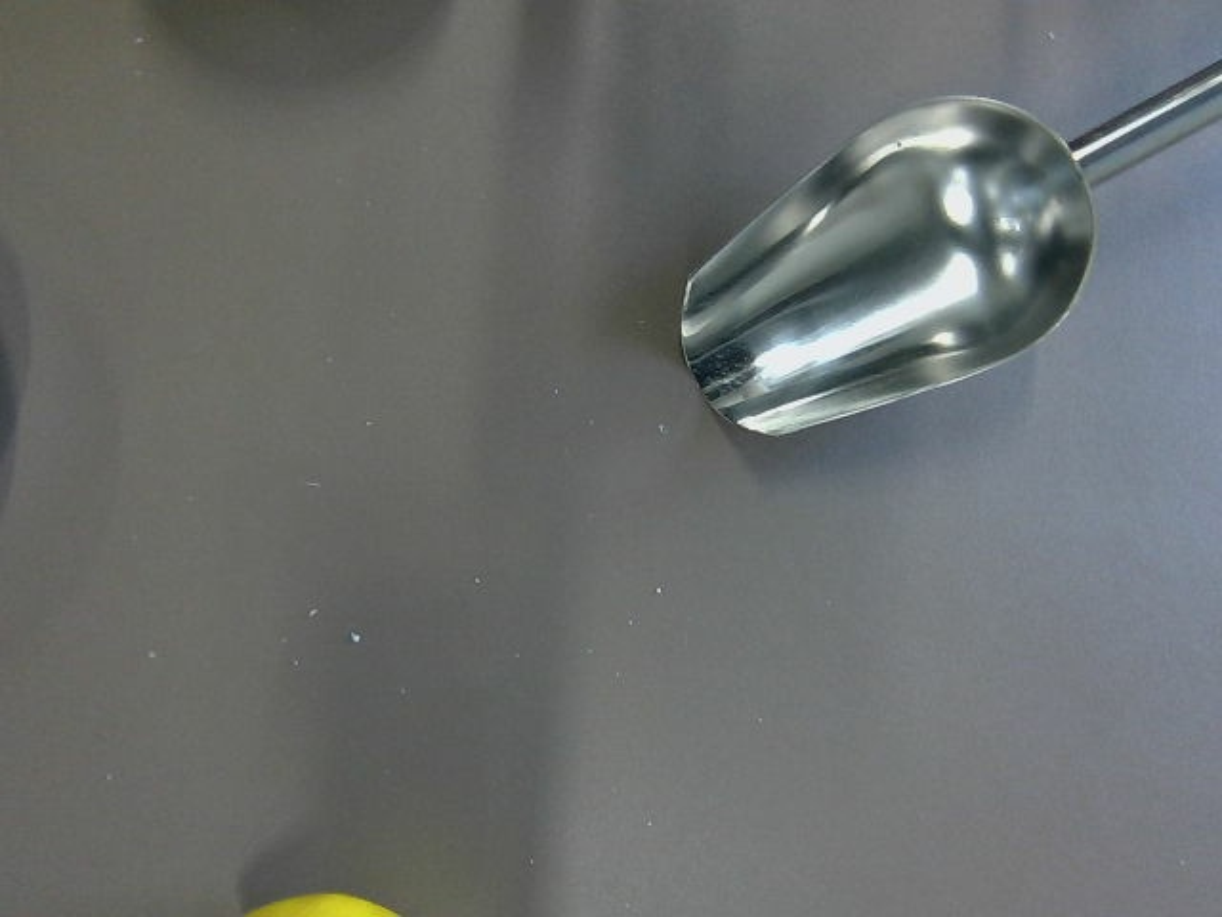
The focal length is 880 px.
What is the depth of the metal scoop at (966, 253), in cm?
31.1
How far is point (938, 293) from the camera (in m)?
0.32
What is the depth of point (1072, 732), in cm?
33.0
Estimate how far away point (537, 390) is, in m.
0.35
